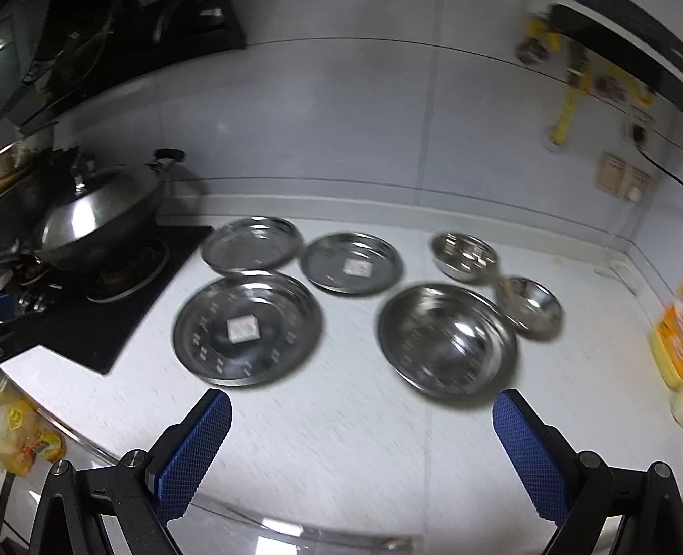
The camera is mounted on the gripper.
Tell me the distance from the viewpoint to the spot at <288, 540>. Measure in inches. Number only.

8.6

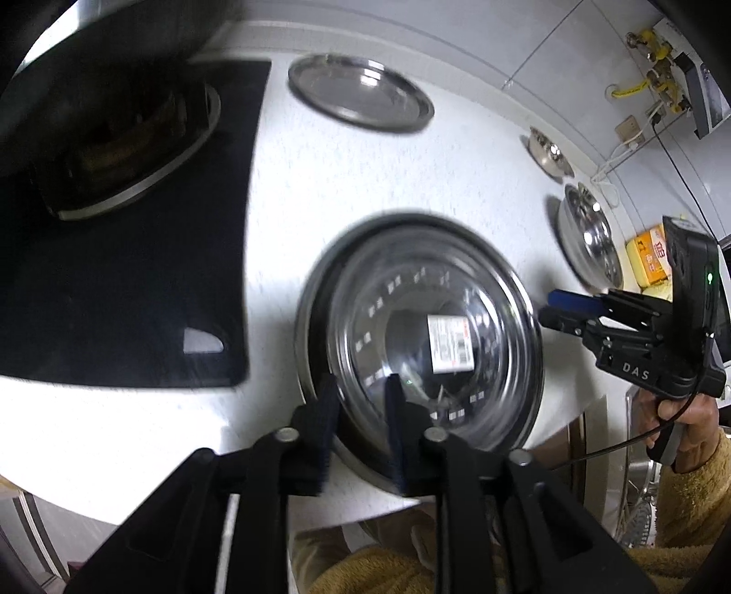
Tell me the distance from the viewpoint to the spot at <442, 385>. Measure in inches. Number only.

6.9

